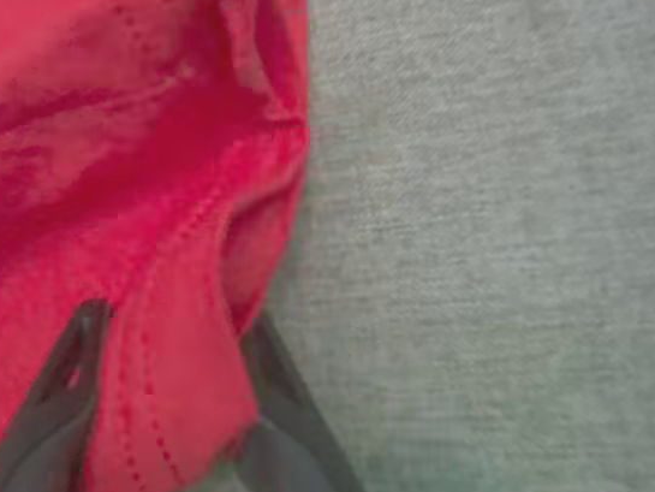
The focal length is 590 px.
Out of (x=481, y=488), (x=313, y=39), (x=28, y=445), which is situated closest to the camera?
(x=28, y=445)

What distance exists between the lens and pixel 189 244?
9.4 centimetres

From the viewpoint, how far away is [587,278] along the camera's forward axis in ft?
0.33

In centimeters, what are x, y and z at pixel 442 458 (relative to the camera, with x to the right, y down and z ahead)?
(1.6, 3.1, 9.5)

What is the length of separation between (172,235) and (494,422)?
5.7 centimetres

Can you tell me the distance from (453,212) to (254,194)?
1.25 inches

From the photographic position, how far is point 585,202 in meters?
0.10

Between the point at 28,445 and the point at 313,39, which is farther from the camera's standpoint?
the point at 313,39

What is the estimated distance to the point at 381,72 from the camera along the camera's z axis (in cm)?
11.2

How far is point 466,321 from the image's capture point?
0.10m

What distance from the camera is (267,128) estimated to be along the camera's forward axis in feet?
0.35

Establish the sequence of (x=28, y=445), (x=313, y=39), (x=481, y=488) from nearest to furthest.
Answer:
(x=28, y=445) → (x=481, y=488) → (x=313, y=39)

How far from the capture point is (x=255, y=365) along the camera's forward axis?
0.09 m

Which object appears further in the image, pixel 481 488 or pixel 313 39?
pixel 313 39

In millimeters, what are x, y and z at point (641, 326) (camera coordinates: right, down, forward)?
(43, 11, 98)

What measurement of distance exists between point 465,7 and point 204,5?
4.6 centimetres

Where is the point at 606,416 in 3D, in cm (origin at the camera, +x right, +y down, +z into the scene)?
(3.7, 2.4, 9.5)

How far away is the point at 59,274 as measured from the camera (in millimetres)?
101

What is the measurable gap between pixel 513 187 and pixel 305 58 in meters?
0.04

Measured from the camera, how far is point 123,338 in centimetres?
8.4

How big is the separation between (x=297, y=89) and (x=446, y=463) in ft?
0.21

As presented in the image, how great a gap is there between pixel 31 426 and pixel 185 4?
6.9 cm
